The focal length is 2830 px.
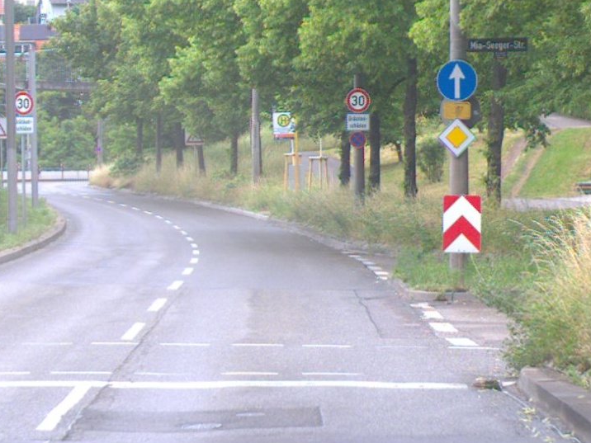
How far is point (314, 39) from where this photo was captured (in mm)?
66652

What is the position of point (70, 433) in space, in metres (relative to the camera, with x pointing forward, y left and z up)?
(18.18, 1.45, -1.35)

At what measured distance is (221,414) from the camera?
20020mm

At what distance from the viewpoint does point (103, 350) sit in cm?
2716

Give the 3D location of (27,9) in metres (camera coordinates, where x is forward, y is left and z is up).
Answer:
(62.42, 5.91, 4.65)

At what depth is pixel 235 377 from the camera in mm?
23627

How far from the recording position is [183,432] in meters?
18.7

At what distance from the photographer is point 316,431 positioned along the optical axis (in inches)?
719

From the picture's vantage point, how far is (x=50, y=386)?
22.3 m

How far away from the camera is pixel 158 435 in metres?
18.5

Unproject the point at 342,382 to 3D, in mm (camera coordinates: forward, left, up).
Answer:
(23376, -390, -1318)

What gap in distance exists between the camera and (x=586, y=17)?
135 ft
